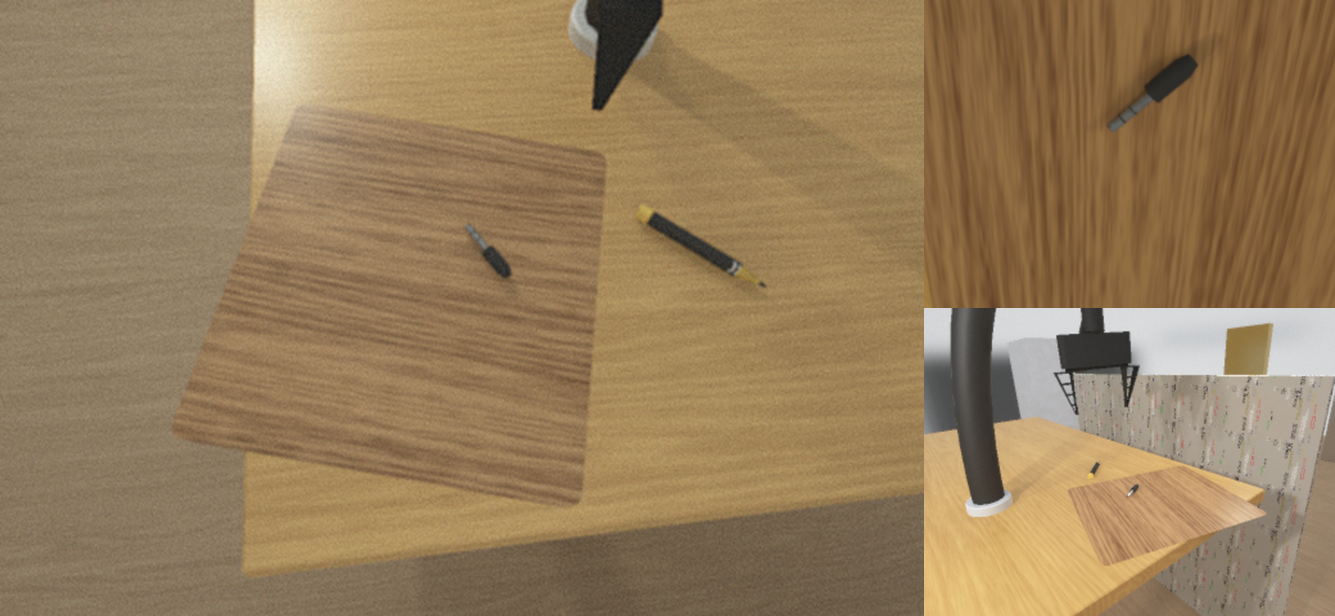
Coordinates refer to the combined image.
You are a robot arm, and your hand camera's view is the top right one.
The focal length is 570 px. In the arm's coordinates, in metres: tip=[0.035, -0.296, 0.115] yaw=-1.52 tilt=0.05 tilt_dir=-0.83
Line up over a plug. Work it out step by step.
Plug: pixel (1158, 88)
Spot straight below the gripper: (1069, 4)
Gap right in the picture ≈ 0.044 m
Gap up in the picture ≈ -0.043 m
Picture right, in the arm's axes = (cos(yaw), sin(yaw)) = (cos(-1.52), sin(-1.52)) = (0.051, -0.999)
Picture up, in the arm's axes = (-sin(yaw), cos(yaw)) = (0.999, 0.051)
Move = gap right * picture right + gap up * picture up = 0.044 * (0.051, -0.999) + (-0.043) * (0.999, 0.051) = (-0.041, -0.046) m
Target = tip + move = (0.035, -0.296) + (-0.041, -0.046) = (-0.006, -0.342) m
Length of the move = sqrt((-0.041)^2 + (-0.046)^2) = 0.062 m
Lined up before the move (within 0.02 m)? 0.062 >= 0.02, so no
